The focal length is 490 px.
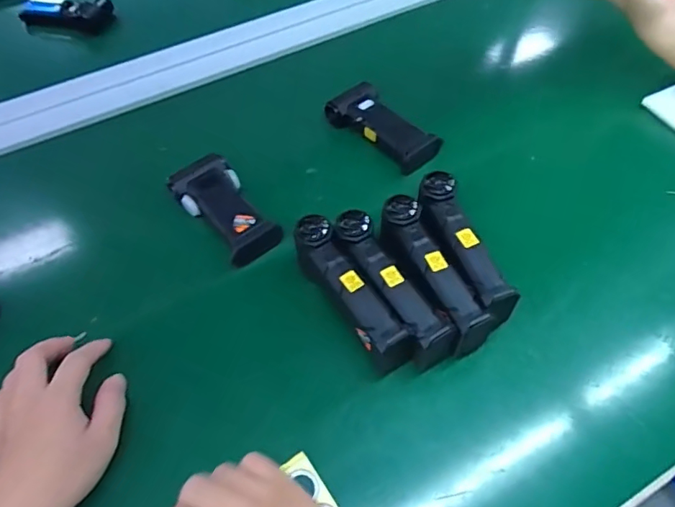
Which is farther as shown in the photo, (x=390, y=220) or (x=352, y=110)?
(x=352, y=110)

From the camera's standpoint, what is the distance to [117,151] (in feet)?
2.698

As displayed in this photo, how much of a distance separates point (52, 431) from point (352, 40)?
2.849ft

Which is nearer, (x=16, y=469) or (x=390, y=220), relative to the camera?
(x=16, y=469)

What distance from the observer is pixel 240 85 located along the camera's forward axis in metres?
0.828

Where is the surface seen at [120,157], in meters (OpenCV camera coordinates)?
(-0.372, -0.165, 0.837)

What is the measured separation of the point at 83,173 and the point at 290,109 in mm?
401

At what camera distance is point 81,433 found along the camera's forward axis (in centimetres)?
39.0

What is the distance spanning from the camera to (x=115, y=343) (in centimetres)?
48.1

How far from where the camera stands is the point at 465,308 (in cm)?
41.5

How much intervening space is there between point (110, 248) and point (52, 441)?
0.805 meters

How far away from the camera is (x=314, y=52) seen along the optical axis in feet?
3.020

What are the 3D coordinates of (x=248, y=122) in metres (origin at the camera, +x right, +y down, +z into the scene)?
(-0.162, -0.240, 0.889)

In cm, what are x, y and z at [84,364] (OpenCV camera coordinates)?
(-22.5, 9.8, 43.3)

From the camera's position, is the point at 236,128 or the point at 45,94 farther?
the point at 236,128

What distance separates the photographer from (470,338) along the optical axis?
42.1cm

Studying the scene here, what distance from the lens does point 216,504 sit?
0.337 m

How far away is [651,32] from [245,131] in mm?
635

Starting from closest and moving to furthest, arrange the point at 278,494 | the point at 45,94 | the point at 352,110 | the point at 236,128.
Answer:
the point at 278,494
the point at 352,110
the point at 45,94
the point at 236,128

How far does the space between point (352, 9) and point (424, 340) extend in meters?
0.710

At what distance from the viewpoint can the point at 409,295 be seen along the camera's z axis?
43.1cm

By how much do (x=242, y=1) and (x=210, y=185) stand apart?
57.8cm

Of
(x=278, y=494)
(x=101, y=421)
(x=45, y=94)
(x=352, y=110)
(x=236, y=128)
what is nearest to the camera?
(x=278, y=494)
